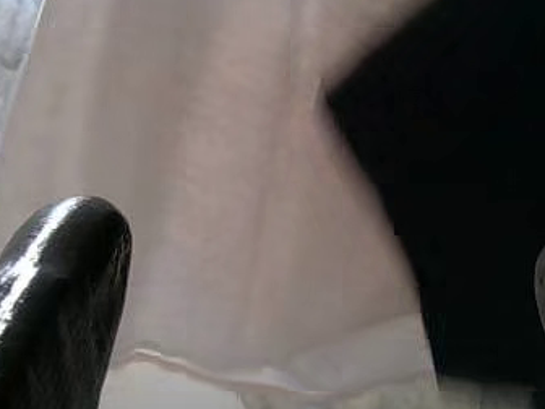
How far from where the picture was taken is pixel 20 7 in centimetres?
101.3

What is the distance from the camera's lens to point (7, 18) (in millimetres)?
999

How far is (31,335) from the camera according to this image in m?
0.066

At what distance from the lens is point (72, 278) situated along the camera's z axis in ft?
0.249

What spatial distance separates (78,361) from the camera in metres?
0.077

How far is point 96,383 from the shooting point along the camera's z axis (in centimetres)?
8.7

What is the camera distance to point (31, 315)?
6.8 centimetres

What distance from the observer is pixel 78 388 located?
0.258 ft
